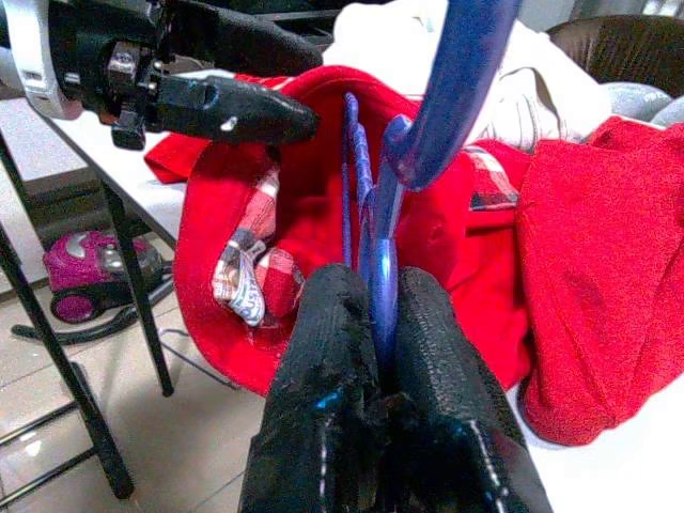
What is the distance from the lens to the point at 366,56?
409mm

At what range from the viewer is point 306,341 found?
66mm

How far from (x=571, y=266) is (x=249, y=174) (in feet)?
0.604

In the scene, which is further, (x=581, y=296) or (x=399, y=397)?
(x=581, y=296)

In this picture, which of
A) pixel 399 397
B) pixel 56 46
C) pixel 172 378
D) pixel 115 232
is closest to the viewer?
pixel 399 397

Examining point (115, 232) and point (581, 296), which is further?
point (115, 232)

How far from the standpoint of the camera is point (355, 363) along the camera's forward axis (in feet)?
0.204

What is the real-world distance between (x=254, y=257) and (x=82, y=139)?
0.404 meters

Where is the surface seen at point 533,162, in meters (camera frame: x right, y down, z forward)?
(0.137, -0.065, 0.304)

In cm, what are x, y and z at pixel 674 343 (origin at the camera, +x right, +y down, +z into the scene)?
(19.3, 5.1, 24.8)

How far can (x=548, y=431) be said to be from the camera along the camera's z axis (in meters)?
0.215

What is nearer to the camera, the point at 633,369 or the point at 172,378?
the point at 633,369

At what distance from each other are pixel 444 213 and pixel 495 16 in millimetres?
155

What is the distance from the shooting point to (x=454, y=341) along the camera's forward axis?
6.7 centimetres

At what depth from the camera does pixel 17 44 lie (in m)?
0.167

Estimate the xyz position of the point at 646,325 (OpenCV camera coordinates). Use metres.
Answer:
(0.168, 0.039, 0.235)

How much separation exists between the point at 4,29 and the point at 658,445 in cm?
36.1

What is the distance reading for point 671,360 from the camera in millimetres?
241

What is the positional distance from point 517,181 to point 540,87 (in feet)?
0.484

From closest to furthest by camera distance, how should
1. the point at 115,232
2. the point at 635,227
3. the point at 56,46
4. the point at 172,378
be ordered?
the point at 56,46 < the point at 635,227 < the point at 115,232 < the point at 172,378

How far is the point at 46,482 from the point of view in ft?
3.460

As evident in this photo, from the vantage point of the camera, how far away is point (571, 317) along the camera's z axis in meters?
0.224

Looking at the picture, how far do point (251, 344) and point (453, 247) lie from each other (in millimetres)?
119
